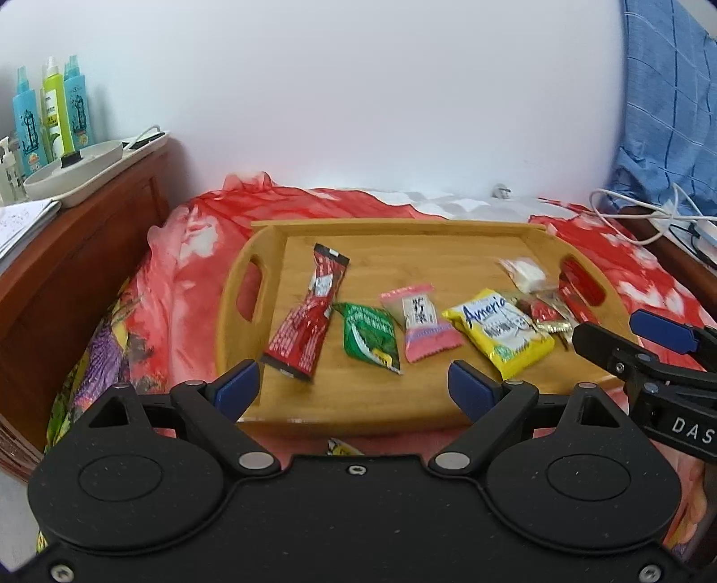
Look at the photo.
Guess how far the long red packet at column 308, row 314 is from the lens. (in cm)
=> 25.6 centimeters
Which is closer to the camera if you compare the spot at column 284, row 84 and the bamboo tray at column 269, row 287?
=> the bamboo tray at column 269, row 287
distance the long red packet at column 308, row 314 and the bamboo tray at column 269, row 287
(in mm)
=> 64 millimeters
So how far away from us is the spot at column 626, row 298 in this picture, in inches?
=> 12.5 inches
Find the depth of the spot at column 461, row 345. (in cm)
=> 25.2 centimeters
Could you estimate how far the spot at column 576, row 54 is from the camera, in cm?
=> 45.4 centimeters
